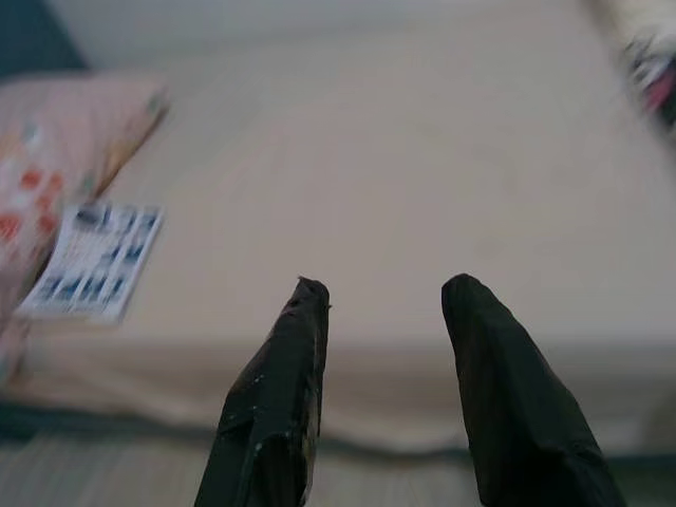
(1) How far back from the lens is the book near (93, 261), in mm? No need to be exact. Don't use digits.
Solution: Six hundred twenty-seven millimetres
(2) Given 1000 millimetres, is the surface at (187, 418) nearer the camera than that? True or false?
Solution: True
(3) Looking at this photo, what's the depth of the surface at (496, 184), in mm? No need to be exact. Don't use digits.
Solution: Five hundred ninety-six millimetres
